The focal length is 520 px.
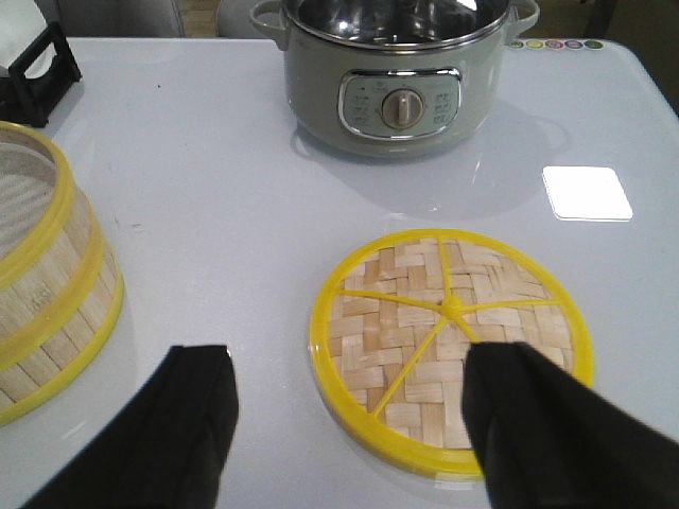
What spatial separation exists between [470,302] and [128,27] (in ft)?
2.44

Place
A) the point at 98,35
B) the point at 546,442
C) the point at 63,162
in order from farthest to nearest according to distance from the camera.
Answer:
the point at 98,35 > the point at 63,162 > the point at 546,442

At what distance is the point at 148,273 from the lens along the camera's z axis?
0.48m

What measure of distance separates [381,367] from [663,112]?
0.52 meters

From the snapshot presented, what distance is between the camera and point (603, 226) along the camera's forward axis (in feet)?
1.71

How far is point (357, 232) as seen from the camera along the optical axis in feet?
1.70

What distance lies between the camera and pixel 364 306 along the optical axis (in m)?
0.42

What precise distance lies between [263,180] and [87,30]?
556mm

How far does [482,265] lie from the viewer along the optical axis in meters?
0.45

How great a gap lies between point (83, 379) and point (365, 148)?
340mm

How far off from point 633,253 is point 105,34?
85.6 centimetres

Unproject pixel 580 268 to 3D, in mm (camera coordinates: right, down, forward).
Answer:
(226, 25, 485)

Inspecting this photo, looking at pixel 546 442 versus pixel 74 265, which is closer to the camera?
pixel 546 442

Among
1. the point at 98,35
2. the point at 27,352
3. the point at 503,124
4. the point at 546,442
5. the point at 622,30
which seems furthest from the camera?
the point at 622,30

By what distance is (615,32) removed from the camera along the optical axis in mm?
1505

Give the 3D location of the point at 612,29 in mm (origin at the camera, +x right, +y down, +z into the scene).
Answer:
(796, -614, 1518)

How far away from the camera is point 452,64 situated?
496mm

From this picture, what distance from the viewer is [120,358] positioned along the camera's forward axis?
1.392 feet

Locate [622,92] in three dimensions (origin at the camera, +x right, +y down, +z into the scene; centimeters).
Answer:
(37.0, -19.4, 68.3)

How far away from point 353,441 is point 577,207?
0.34 m

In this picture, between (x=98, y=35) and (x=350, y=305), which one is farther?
(x=98, y=35)

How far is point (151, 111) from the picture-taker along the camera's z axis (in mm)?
661
